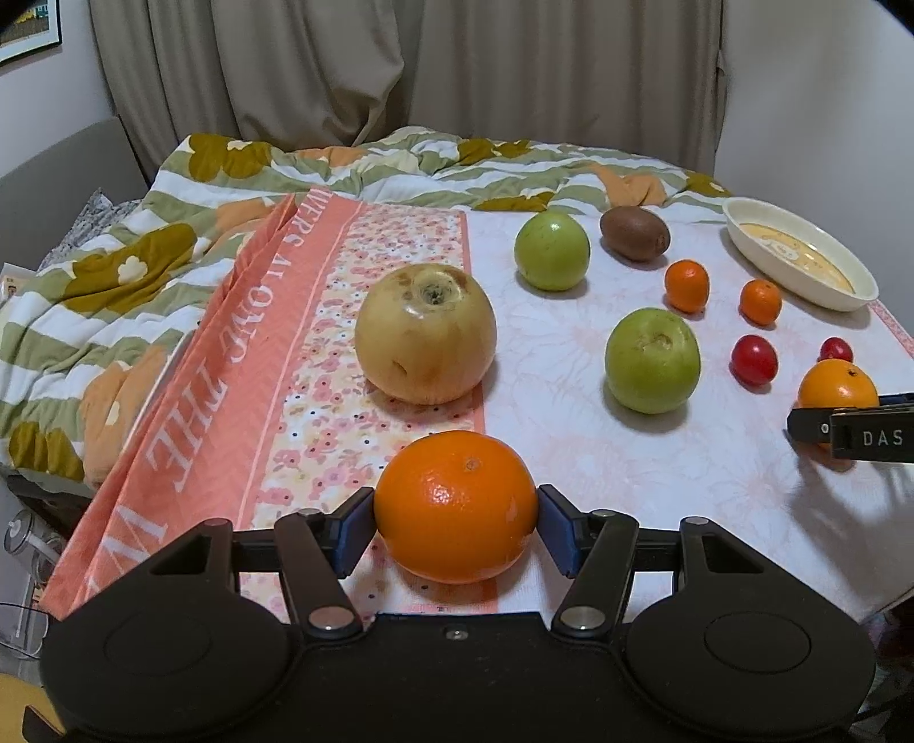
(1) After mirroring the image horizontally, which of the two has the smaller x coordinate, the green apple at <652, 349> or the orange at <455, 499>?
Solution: the green apple
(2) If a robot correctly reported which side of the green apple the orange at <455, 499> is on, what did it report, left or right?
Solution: left
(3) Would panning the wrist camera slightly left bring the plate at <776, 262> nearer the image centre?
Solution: no
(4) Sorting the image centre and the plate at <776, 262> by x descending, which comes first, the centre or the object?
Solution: the object
